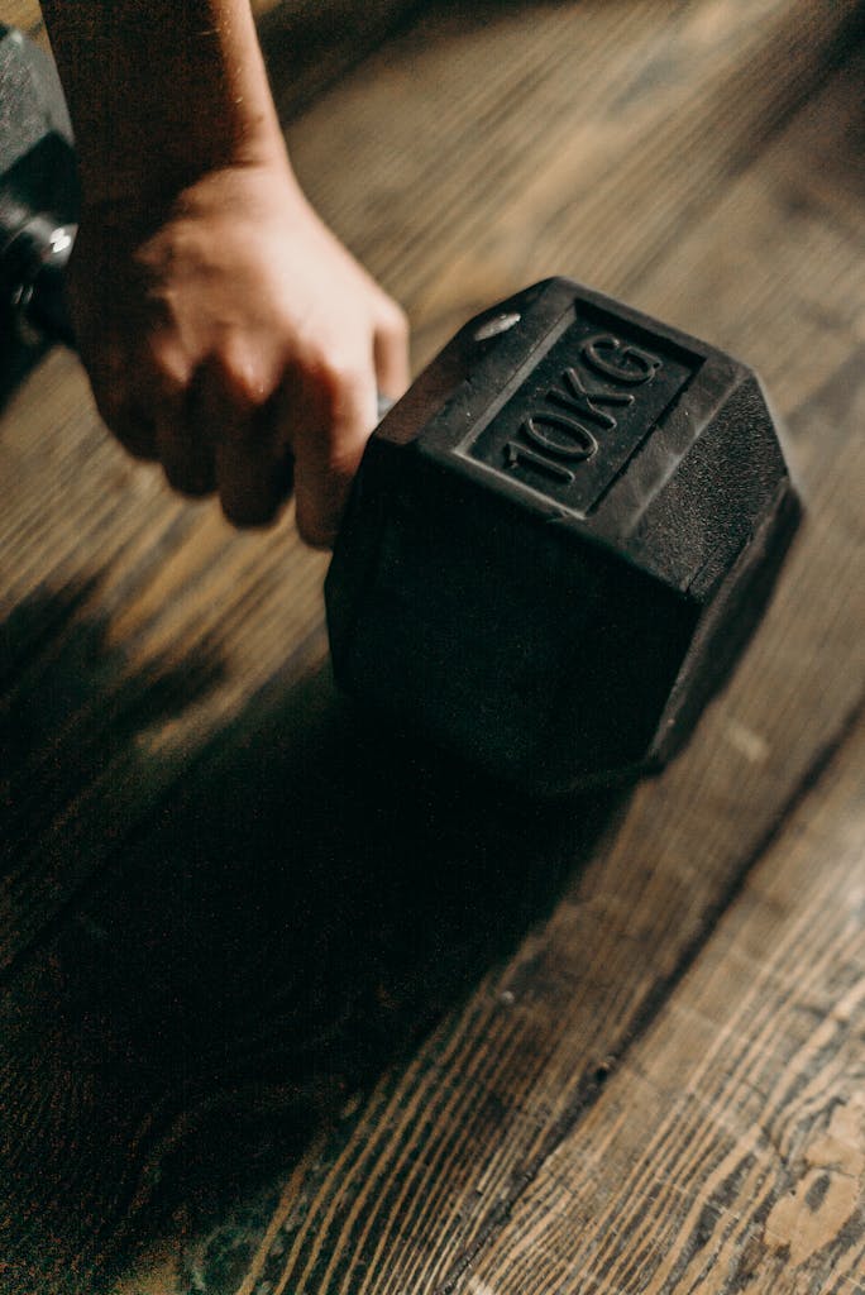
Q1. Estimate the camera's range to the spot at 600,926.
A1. Estimated at 446 mm.

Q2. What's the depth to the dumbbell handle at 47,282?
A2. Around 462 mm.

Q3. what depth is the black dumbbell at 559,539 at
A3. About 372 mm from the camera.

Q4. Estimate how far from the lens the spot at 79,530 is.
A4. Estimated at 501 mm.

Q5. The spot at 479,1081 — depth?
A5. Roughly 428 mm.

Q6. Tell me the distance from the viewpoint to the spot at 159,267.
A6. Approximately 423 mm.

